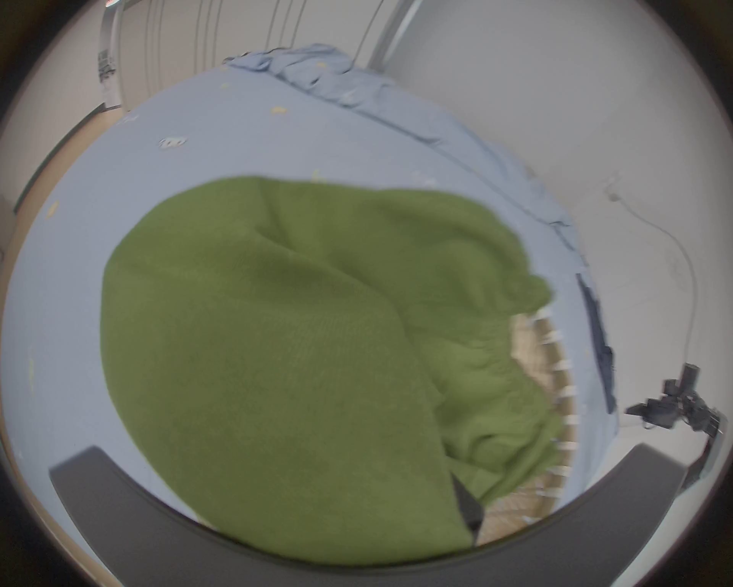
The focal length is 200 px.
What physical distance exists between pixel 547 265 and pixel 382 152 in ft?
1.701

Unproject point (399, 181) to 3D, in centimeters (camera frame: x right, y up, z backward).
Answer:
(5.1, 17.2, -27.7)

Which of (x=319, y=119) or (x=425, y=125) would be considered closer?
(x=319, y=119)

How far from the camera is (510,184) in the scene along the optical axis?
0.493 metres

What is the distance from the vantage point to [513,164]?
55.7cm

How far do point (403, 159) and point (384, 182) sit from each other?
112mm

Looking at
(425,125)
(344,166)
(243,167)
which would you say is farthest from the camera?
(425,125)

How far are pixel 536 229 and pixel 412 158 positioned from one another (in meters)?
0.502

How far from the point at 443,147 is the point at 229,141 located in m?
0.470

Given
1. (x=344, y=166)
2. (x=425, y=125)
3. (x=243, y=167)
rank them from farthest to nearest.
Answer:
(x=425, y=125)
(x=344, y=166)
(x=243, y=167)

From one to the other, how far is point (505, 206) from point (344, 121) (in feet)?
1.504

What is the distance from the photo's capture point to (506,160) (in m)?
0.530

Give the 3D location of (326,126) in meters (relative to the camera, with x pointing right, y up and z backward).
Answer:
(-0.070, 0.297, -0.282)

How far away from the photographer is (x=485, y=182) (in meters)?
0.461

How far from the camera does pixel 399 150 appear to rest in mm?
330

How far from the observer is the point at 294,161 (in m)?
0.217

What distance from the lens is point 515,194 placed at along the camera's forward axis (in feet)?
1.643

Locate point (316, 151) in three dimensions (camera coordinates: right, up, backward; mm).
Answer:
(-71, 205, -241)

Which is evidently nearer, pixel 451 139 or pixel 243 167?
pixel 243 167

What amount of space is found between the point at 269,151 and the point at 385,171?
6.78 inches

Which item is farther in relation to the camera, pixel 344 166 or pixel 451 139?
pixel 451 139

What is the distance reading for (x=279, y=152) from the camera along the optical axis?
215mm

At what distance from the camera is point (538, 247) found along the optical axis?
0.440 meters
